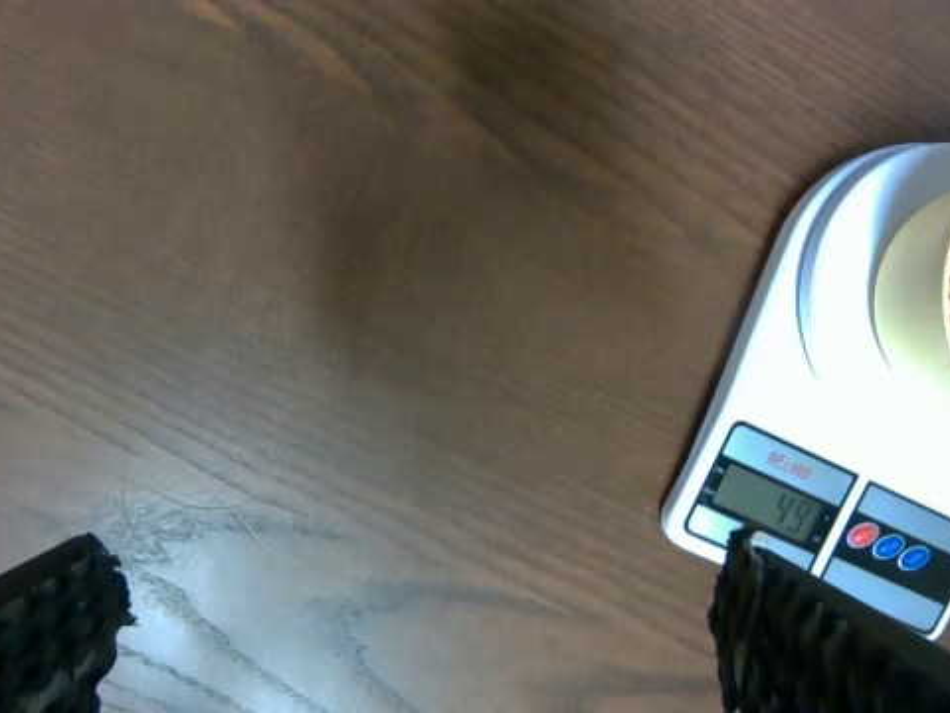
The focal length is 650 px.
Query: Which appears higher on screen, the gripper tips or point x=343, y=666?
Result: In the picture, the gripper tips appear higher than point x=343, y=666.
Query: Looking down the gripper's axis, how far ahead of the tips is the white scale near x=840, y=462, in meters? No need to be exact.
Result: Around 0.17 meters forward.
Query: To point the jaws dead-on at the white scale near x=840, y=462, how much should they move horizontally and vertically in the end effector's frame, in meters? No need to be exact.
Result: It's 0.19 meters right and 0.10 meters down.
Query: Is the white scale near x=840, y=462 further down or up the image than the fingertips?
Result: In the image, the white scale near x=840, y=462 appears further up.
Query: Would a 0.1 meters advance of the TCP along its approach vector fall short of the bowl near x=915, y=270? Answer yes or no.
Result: yes
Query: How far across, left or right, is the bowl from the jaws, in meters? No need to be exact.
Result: Just about 0.19 meters right.
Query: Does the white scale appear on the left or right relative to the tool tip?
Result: From what I can see, right.
